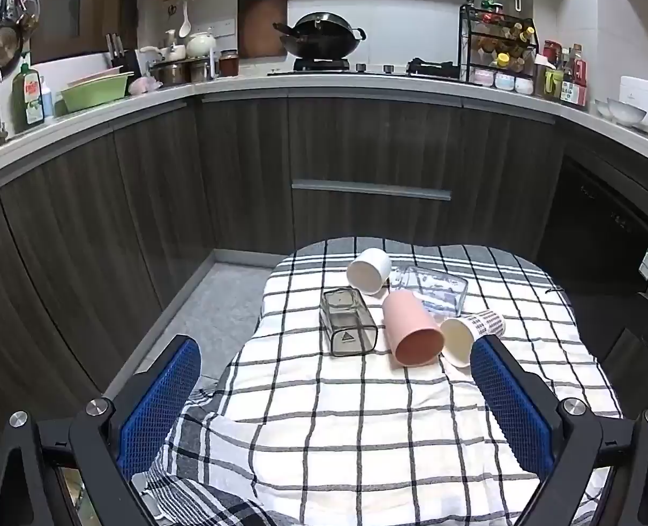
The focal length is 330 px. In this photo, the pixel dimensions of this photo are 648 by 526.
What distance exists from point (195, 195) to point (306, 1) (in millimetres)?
1102

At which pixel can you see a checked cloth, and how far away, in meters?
(350, 432), 0.361 meters

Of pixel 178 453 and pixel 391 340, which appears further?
pixel 391 340

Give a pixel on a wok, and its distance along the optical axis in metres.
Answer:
(319, 33), 1.012 metres

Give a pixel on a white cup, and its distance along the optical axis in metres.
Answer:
[369,270], 0.559 metres

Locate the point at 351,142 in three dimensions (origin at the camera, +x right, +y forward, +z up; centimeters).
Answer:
(9.3, 109.1, 41.8)

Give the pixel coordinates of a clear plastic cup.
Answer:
(432, 287)

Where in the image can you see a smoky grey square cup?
(347, 322)

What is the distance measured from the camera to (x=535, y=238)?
1122 millimetres

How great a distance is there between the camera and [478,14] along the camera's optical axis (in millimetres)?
1002

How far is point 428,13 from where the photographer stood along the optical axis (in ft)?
3.875

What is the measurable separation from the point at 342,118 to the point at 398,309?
2.652 ft

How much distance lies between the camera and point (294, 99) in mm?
1038

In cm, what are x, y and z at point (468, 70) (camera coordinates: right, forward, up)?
(60.7, 112.2, 80.6)

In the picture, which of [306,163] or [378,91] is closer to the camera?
[378,91]

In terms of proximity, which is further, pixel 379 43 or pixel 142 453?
pixel 379 43

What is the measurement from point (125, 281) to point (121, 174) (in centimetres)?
32.4

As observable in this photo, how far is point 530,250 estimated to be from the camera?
1154 mm

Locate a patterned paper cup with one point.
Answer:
[473,336]

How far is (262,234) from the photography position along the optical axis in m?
1.374

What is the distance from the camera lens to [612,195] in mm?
620

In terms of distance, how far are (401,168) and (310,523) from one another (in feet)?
3.532

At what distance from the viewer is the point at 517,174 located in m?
1.014
